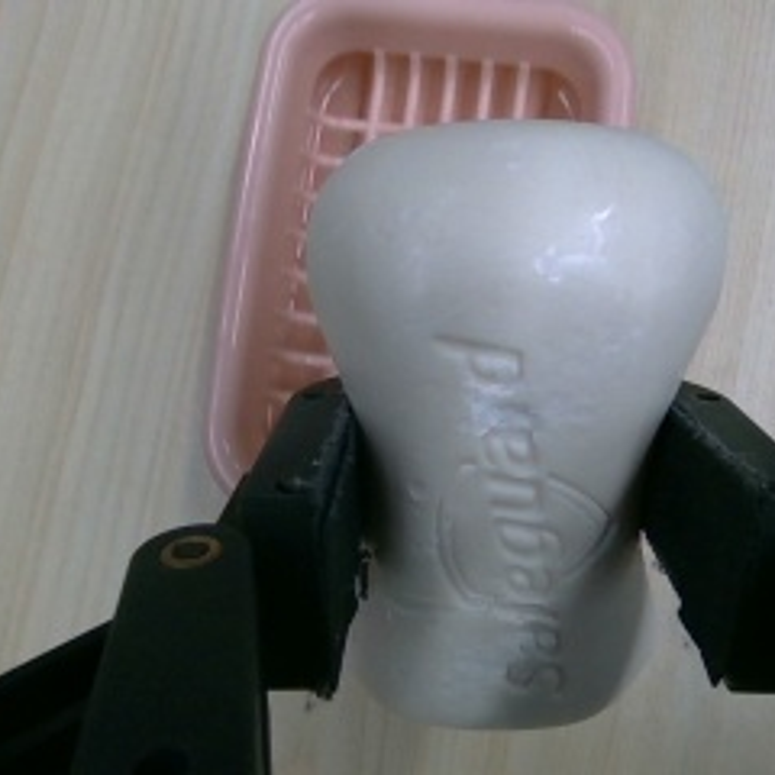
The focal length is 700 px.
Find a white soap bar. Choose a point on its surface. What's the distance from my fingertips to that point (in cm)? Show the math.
Where the fingertips would meet: pixel (502, 434), depth ~ 11.4 cm
White soap bar: pixel (515, 237), depth ~ 7.3 cm
Forward = object depth - fingertip depth = 7.3 - 11.4 = -4.1 cm
Right of the fingertips ~ -0.2 cm
Down from the fingertips ~ -2.3 cm
Distance = sqrt(forward**2 + right**2 + down**2) = sqrt((-4.1)**2 + (-0.2)**2 + (-2.3)**2) = 4.7 cm
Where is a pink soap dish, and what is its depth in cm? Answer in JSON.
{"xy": [379, 66], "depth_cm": 16.7}
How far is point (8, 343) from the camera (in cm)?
19.4
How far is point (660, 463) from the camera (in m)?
0.090
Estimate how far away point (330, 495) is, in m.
0.076
